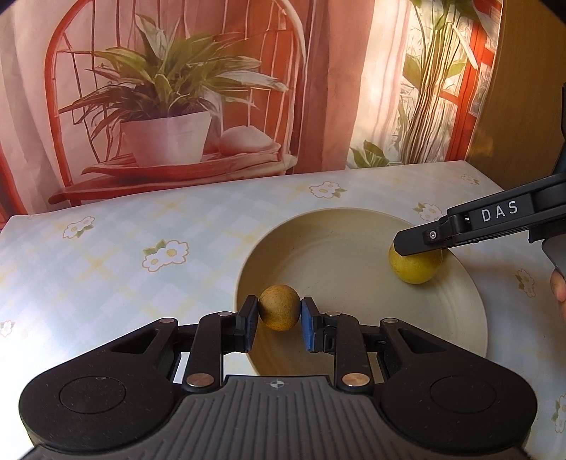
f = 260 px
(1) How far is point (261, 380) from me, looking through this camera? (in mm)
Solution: 61 mm
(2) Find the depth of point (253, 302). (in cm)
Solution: 13.8 cm
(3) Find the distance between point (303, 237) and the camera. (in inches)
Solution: 9.1 in
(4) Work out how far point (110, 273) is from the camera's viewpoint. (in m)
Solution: 0.207 m
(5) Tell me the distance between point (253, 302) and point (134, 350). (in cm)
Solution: 7.2 cm
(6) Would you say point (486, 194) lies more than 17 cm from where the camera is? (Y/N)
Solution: Y
